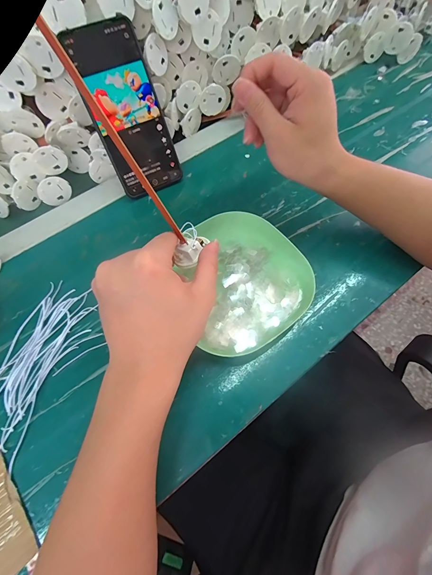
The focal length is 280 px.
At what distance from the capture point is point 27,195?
13.95 inches

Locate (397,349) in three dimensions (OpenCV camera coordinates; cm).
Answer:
(63.5, 21.8, 98.8)

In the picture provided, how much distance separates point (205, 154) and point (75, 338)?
0.289m

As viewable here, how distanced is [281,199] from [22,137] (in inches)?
12.73

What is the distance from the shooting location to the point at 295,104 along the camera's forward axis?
0.236 meters

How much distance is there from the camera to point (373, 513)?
0.278 meters

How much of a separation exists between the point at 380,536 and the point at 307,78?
401mm

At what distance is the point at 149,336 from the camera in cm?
19.2

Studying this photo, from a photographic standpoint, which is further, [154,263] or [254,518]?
[254,518]

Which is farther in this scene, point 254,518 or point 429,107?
point 429,107

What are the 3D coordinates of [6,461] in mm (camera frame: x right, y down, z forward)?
(-176, 147, 237)

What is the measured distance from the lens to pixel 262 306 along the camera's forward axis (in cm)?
29.1

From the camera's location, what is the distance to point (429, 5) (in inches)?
18.38

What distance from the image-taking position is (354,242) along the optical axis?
33.0cm

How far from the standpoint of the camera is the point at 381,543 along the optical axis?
249mm

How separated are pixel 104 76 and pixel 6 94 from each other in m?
0.117

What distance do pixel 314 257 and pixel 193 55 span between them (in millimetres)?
313

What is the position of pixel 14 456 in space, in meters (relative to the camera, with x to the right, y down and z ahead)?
(-0.171, 0.144, 0.239)

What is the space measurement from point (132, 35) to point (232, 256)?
24.7cm

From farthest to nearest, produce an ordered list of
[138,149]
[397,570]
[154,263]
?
[138,149] → [397,570] → [154,263]

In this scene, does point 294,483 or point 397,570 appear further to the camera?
point 294,483

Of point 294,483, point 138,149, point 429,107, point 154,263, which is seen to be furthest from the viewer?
point 429,107

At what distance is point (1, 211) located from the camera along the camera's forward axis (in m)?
0.356
